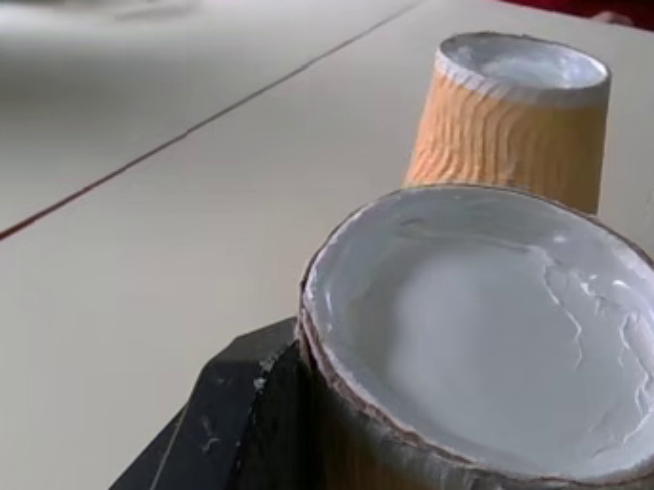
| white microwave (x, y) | not in view |
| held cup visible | yes |
